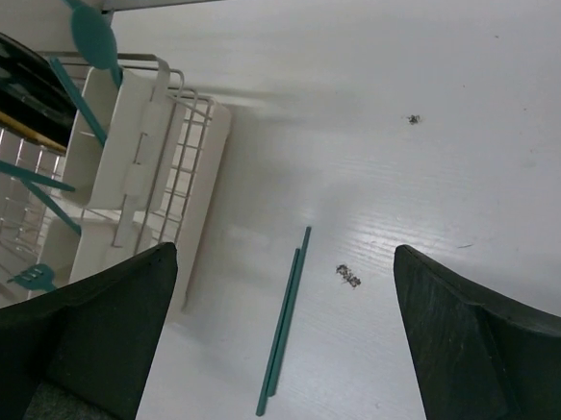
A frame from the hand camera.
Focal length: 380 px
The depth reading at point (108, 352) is 100 millimeters.
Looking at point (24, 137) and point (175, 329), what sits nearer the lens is point (175, 329).
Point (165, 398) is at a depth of 496 millimeters.
